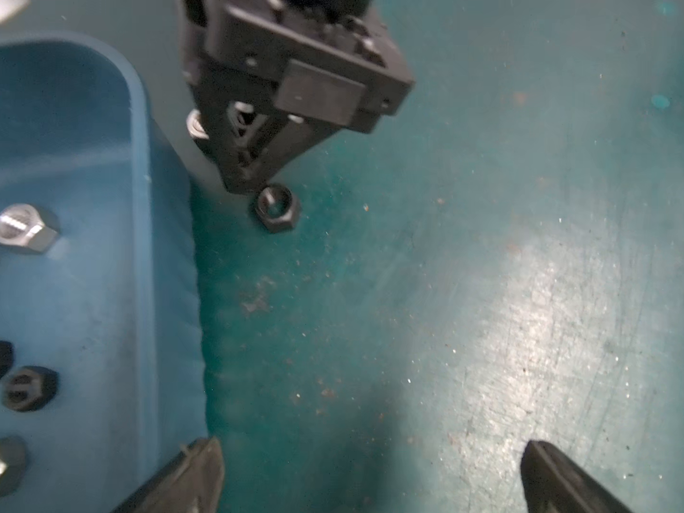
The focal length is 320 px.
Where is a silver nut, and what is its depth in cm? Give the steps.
Location: (24, 228)
Edges: (20, 250), (31, 205)
Size in the image = √((31 - 20)² + (250 - 205)²) = 46 px
Physical size ≈ 2.4 cm
Distance = focal length × physical size / size in the image = 320 × 2.4 / 46 = 16.7 cm
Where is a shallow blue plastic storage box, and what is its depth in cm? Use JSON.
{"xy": [37, 128], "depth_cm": 17.7}
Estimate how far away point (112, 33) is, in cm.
21.9
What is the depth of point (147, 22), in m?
0.22
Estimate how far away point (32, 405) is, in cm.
15.1
